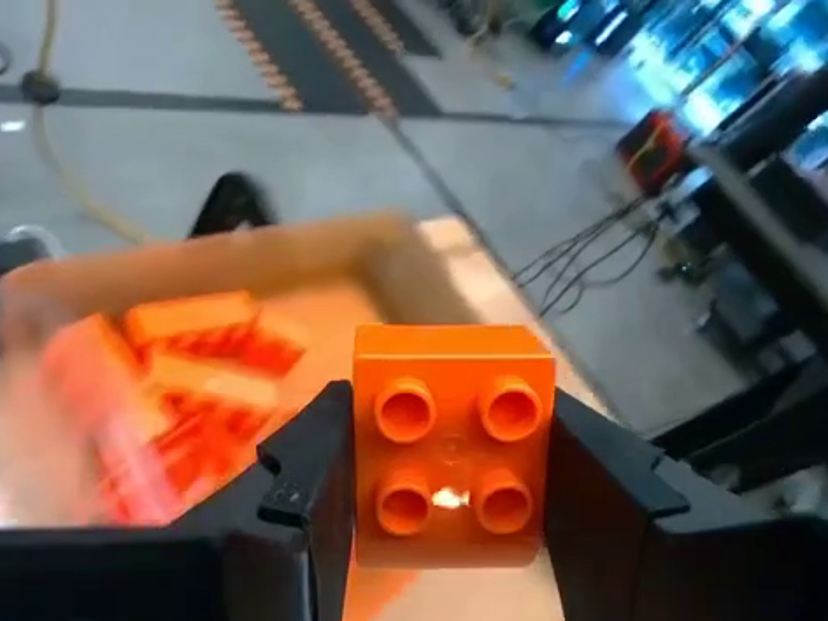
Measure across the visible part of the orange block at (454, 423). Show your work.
True span ≈ 4.0 cm
Edge pixels: (454, 327), (454, 565)
Span in the image = 565 - 327 = 238 px
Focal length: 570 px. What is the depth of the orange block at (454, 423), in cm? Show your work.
Depth = focal length * true span / span in the image = 570 * 4.0 / 238 = 9.6 cm
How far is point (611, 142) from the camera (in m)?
3.802
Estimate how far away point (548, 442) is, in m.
0.089
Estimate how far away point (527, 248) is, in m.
2.397
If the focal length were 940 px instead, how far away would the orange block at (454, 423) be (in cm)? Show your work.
Depth = focal length * true span / span in the image = 940 * 4.0 / 238 = 15.8 cm
